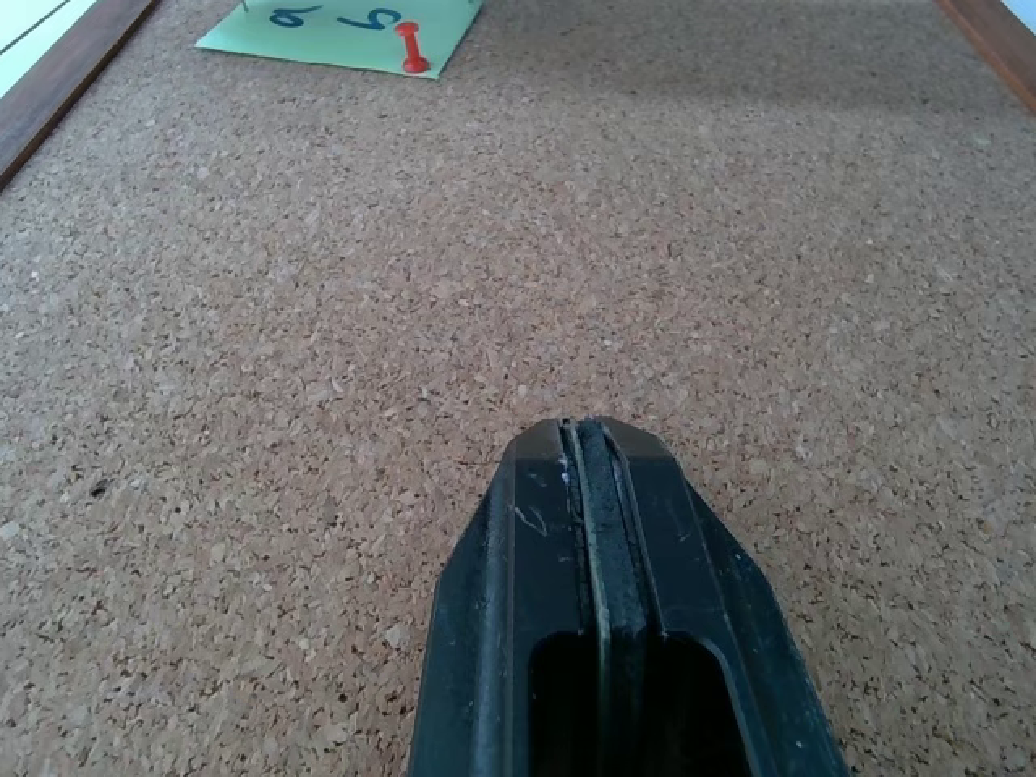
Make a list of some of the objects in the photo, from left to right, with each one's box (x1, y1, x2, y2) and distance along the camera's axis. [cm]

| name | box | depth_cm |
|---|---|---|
| green paper note | [197, 0, 482, 78] | 19.7 |
| red push pin | [395, 21, 431, 74] | 18.3 |

